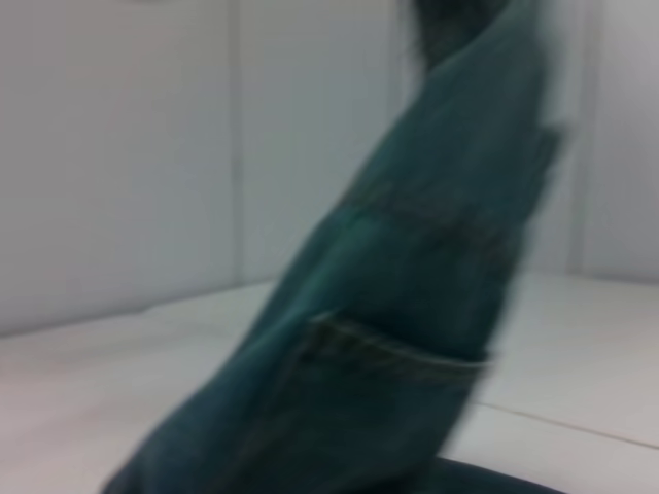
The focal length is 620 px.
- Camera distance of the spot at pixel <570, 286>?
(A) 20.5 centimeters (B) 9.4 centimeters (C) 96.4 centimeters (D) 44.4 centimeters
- (C)
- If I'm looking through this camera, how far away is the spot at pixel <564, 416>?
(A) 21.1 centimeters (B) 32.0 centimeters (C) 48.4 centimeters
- (C)
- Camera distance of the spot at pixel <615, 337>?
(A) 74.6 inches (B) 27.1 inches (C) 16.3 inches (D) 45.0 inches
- (B)
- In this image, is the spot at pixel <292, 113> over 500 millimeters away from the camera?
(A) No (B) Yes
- (B)
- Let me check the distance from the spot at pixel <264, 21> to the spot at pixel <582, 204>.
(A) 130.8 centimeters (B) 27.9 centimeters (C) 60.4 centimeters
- (C)
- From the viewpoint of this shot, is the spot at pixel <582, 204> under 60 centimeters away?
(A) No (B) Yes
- (A)
